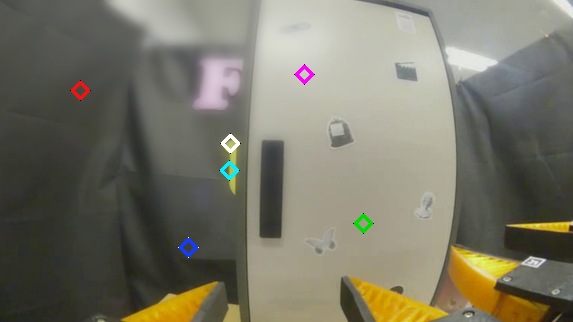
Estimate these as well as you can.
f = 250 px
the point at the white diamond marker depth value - 1.05 m
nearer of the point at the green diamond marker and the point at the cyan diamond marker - the point at the green diamond marker
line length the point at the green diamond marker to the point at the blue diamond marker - 0.83 m
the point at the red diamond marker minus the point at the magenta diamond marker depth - 0.27 m
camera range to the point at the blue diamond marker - 0.93 m
